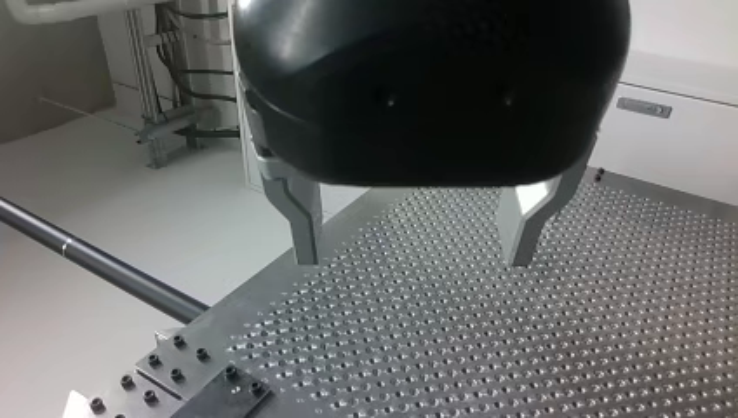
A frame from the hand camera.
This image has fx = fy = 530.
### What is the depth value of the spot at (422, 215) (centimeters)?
74.3cm

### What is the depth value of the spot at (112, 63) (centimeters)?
257.5cm

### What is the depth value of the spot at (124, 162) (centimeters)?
239.3cm

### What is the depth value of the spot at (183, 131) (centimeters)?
242.6cm

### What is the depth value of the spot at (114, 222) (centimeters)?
199.8cm

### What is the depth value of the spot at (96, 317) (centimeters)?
164.3cm

